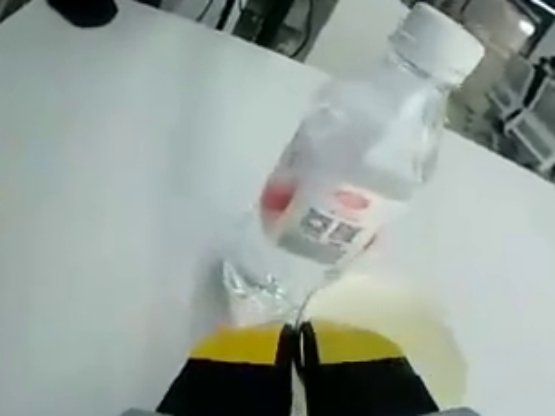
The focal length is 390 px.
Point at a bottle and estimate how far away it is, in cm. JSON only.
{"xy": [361, 151], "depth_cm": 14.1}
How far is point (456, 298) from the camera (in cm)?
29.5
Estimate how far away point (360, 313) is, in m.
0.134
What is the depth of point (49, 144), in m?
0.221
